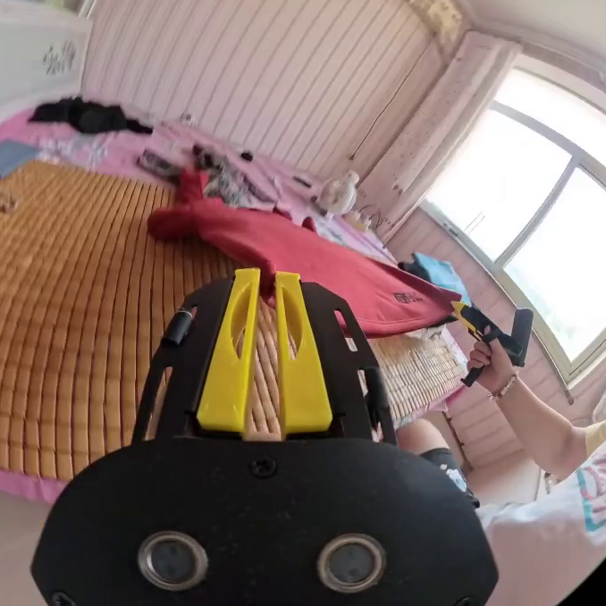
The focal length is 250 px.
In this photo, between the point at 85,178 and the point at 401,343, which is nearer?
the point at 85,178

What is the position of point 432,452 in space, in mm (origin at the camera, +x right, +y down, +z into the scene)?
(334, 388, 548)

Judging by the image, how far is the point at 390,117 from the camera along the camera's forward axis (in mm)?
2050

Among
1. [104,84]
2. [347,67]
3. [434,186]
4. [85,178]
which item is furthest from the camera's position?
[434,186]

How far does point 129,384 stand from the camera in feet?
1.135

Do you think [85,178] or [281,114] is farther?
[281,114]

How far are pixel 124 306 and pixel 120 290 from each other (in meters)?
0.043

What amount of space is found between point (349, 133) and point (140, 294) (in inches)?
94.46

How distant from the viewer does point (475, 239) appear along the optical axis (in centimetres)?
196.2

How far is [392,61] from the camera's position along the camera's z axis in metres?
1.578

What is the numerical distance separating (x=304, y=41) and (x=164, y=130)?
1.317m

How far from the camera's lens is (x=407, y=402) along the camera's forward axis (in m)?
0.760

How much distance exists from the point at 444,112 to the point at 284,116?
5.290ft

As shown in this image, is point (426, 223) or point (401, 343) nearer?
point (401, 343)

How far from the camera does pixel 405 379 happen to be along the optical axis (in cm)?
84.0

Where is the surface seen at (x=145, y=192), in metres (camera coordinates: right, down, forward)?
(-0.531, -0.363, 0.687)

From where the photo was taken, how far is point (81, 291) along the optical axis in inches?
14.73

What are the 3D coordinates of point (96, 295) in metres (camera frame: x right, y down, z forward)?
(-0.403, -0.002, 0.393)

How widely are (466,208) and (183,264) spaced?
2471 millimetres

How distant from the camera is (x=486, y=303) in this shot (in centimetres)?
175.2

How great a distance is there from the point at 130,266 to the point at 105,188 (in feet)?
1.222

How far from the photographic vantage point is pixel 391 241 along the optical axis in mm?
2330

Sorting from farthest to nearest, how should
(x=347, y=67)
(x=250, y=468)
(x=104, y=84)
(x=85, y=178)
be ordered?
(x=347, y=67) > (x=104, y=84) > (x=85, y=178) > (x=250, y=468)
